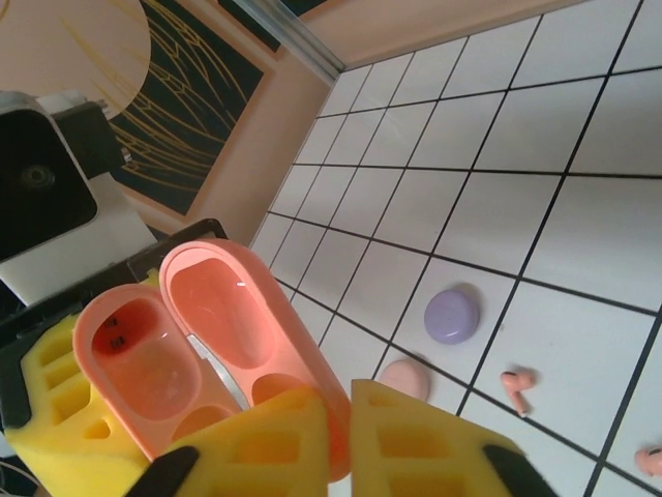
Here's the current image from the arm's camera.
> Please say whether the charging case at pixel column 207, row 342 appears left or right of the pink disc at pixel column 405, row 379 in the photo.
Left
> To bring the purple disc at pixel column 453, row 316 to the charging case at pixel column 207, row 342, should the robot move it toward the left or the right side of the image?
Left
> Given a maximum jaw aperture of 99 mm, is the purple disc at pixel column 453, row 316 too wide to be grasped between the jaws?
No
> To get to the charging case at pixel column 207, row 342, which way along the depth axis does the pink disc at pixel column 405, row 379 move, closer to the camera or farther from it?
Closer
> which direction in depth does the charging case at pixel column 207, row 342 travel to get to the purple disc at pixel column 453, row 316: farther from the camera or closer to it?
Farther
